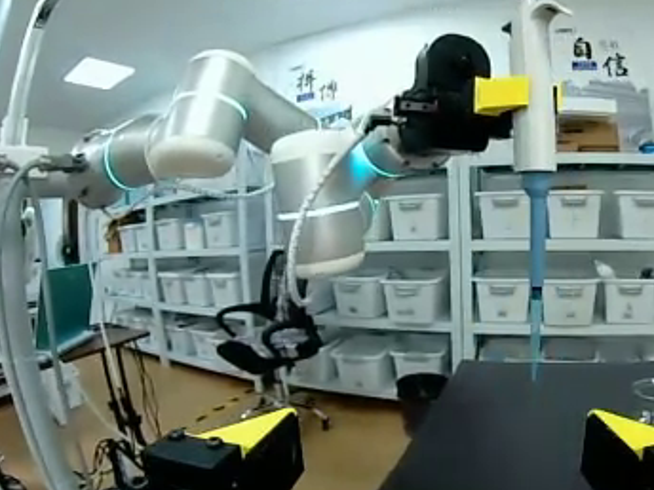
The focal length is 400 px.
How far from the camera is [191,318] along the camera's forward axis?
332.6 cm

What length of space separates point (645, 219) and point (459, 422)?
1590 mm

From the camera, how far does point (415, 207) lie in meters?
1.996

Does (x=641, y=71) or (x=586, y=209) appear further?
(x=641, y=71)

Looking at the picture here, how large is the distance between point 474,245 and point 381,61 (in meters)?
1.575

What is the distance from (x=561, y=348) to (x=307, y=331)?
1378 mm

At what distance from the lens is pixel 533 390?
1.856 ft

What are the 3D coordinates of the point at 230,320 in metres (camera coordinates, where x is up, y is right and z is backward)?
(-0.497, -0.685, -2.711)

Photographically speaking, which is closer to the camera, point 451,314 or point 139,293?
point 451,314

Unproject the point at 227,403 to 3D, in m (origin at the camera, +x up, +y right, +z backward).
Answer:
(-0.990, -0.701, -2.426)

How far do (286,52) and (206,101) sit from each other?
9.565 feet

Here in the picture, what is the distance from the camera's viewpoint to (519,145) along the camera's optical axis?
23.7 cm

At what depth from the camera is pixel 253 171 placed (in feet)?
8.868

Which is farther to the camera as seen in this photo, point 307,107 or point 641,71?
point 307,107

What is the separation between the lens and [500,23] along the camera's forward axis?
218.7 centimetres

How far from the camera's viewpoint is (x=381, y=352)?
217.7 centimetres

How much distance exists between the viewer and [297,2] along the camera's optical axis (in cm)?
251.4

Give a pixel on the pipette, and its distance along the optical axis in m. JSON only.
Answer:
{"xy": [537, 76], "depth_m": 0.220}
